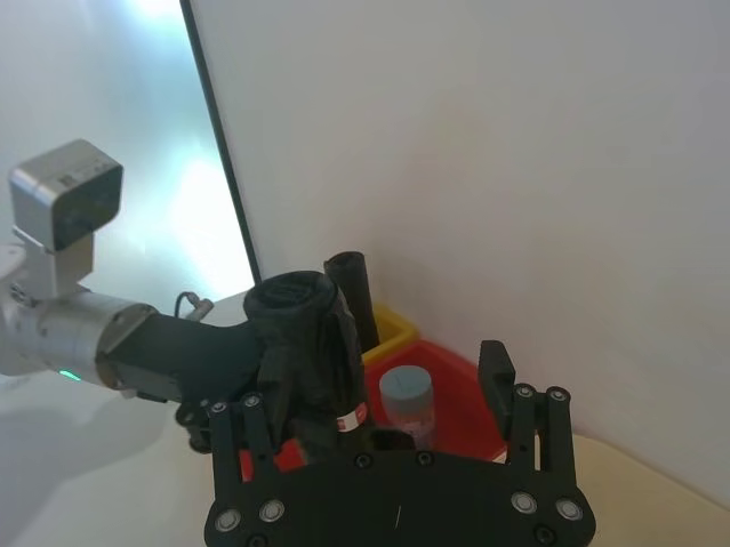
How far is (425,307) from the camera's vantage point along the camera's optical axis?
0.504 m

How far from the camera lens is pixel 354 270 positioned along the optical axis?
0.493 meters

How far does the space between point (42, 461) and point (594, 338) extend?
61.4 centimetres

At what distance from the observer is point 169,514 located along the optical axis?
1.428 ft

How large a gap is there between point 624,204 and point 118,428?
595 millimetres

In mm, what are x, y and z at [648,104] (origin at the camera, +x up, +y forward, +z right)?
(91, 238, 152)

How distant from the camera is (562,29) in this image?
0.266m

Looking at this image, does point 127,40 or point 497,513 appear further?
point 127,40

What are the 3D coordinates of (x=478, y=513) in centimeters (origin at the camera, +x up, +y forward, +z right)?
(-5.3, 9.7, 2.5)

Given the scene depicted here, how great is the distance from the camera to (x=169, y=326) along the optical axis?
0.269 m

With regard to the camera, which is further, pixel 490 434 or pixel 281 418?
pixel 490 434

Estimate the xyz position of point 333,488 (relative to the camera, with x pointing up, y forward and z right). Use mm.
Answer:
(-51, 106, -8)

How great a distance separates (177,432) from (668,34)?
1.899 feet

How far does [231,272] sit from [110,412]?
0.509m

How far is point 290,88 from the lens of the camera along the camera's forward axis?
603mm

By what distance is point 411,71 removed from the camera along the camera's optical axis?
392 mm

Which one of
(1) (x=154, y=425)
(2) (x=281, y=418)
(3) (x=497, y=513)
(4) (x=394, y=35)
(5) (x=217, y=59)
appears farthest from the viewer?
(5) (x=217, y=59)

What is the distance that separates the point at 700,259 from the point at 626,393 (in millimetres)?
117

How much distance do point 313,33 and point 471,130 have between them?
26.4 cm

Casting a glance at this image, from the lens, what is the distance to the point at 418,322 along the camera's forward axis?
52.6 cm

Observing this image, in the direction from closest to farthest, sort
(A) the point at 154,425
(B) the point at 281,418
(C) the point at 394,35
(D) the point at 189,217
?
(B) the point at 281,418 → (C) the point at 394,35 → (A) the point at 154,425 → (D) the point at 189,217

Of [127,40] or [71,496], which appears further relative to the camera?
[127,40]

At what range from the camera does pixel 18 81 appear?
822 mm
